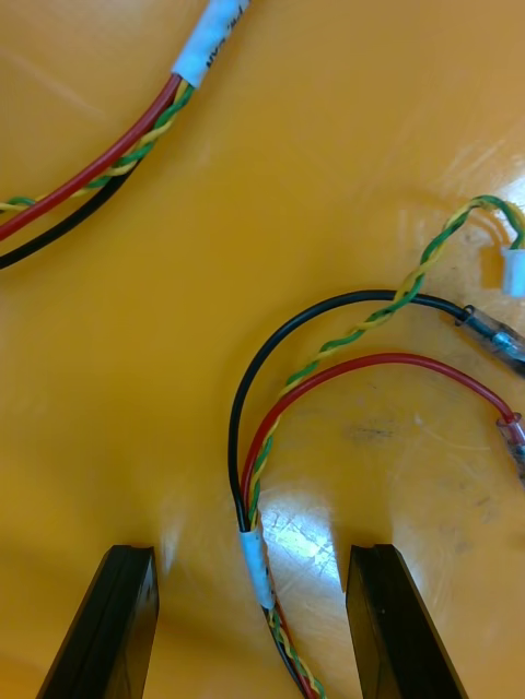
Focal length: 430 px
Any idea how far the spot at pixel x=106, y=613 is from the spot at pixel x=19, y=70 in centimetres? 9.5
Is the spot at pixel x=114, y=451 less than 20cm away from where the picture was taken? Yes
Where along the depth axis is the spot at pixel x=19, y=70, counting from the camera in centimetres? 6.7
Could you check if the spot at pixel x=63, y=51 is closer to the camera than 15cm? Yes
What's nearer the camera in this picture, the spot at pixel x=150, y=514 or the spot at pixel x=183, y=40? spot at pixel x=183, y=40
Please report the distance between the lens and the spot at pixel x=106, y=613. Give it in centimetres. 8.0
depth from camera for the spot at pixel x=70, y=115
Give it in centimetres. 6.9
